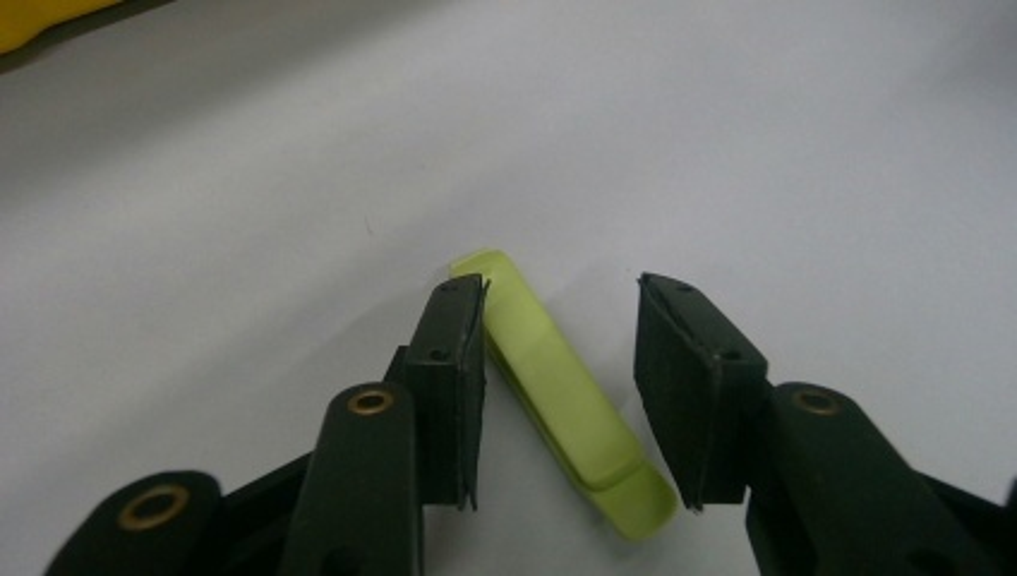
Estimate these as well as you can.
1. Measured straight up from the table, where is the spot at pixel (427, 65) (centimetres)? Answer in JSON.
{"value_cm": 0.0}
